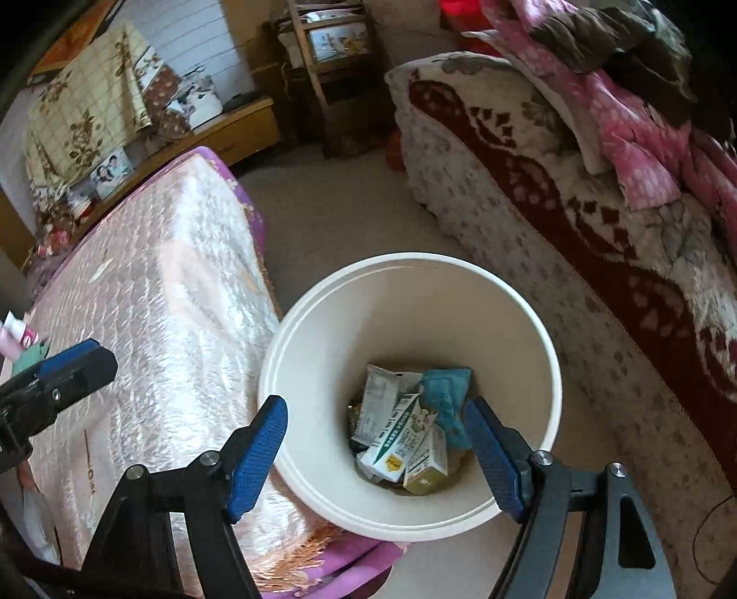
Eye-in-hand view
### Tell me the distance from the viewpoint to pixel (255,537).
Approximately 13.7 cm.

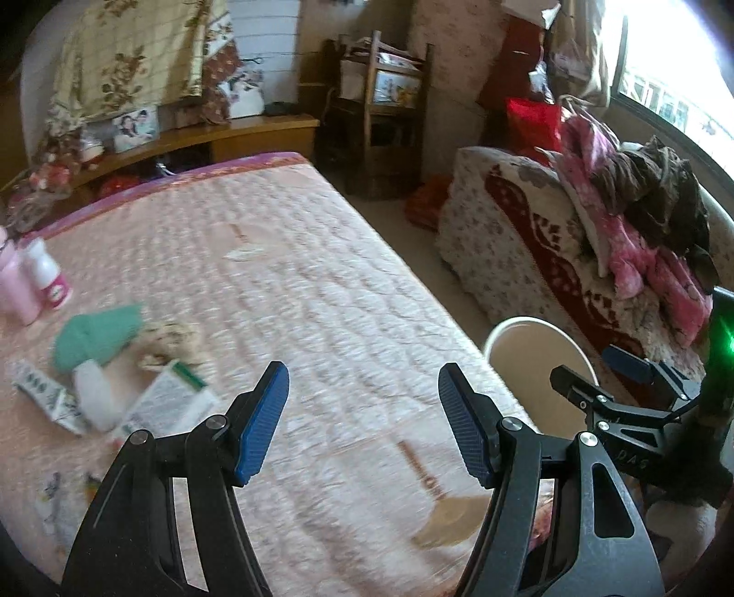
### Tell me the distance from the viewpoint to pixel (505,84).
Approximately 98.6 cm.

